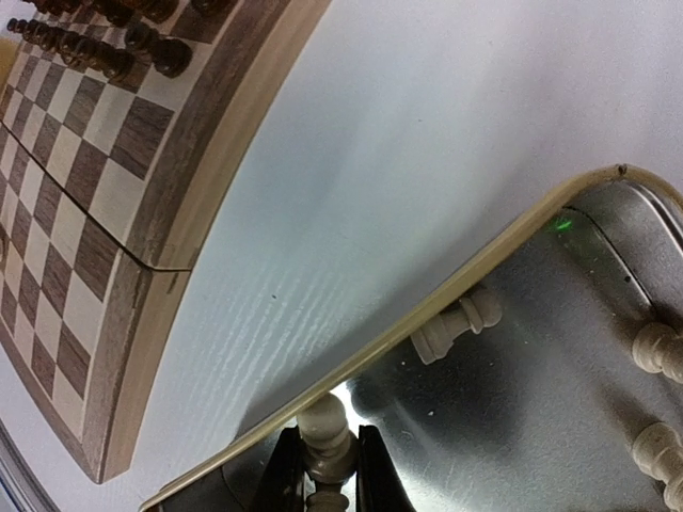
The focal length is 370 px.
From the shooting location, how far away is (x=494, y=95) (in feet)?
0.36

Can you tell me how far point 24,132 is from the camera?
177 millimetres

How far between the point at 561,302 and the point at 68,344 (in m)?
0.22

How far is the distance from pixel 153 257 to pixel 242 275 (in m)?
0.04

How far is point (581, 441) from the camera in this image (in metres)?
0.10

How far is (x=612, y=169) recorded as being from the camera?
0.10m

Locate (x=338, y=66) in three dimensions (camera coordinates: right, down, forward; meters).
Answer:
(0.002, -0.074, 0.130)

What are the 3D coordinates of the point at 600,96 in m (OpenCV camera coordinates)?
(0.094, -0.057, 0.098)

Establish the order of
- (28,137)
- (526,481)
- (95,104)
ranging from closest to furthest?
(526,481)
(95,104)
(28,137)

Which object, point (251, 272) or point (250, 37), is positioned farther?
point (251, 272)

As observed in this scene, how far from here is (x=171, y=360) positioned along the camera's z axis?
15.5 cm

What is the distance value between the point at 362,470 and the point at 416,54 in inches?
5.28

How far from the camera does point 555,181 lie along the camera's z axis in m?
0.10

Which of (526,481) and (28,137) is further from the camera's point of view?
(28,137)

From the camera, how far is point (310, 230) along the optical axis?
0.13 m

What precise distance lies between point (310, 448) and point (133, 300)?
0.09 m

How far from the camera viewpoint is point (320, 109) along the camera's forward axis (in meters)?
0.13

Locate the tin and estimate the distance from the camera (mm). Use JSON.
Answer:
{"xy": [512, 416], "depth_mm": 106}
